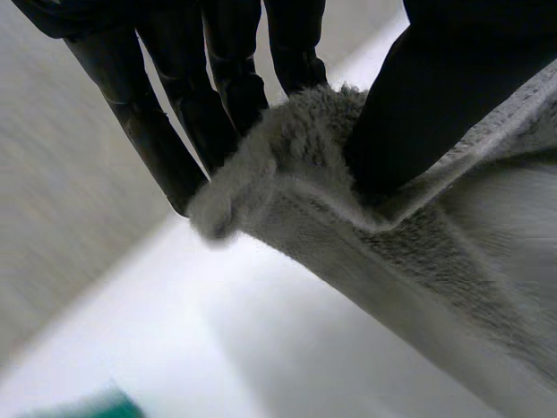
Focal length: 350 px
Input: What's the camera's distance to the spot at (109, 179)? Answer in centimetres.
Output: 53.9 centimetres.
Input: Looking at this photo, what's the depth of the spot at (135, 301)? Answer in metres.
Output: 0.458 metres.
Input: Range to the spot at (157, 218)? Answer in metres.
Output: 0.584 metres.
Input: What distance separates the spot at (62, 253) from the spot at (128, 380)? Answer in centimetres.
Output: 27.4 centimetres.
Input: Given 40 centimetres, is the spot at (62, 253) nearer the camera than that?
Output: No.
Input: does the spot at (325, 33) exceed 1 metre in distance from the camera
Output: No.
